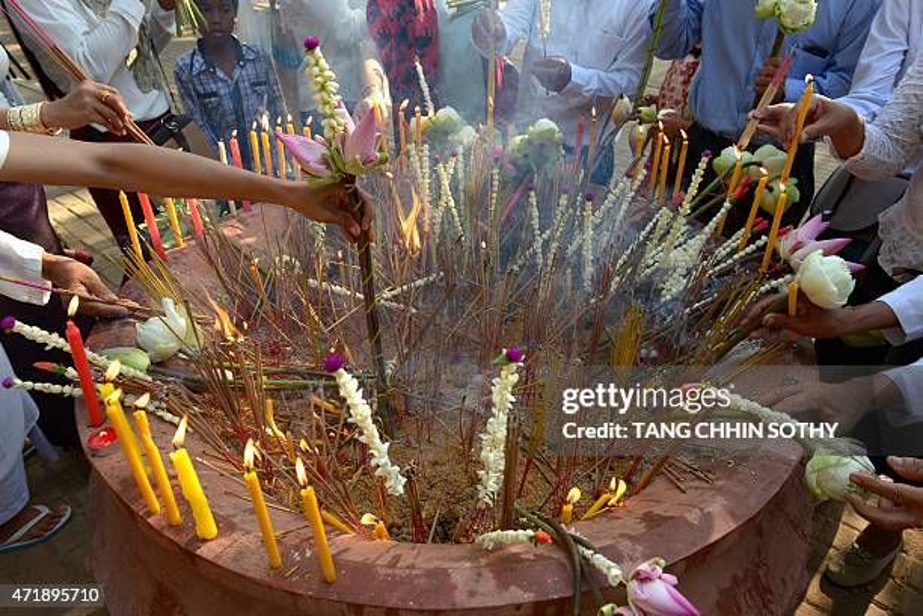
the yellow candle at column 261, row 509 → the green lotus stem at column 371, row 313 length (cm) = 34.2
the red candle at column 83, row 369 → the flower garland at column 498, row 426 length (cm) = 50.2
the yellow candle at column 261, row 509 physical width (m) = 0.012
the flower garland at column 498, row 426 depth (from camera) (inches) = 38.4
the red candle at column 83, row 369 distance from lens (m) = 1.116
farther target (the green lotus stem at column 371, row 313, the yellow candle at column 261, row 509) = green lotus stem
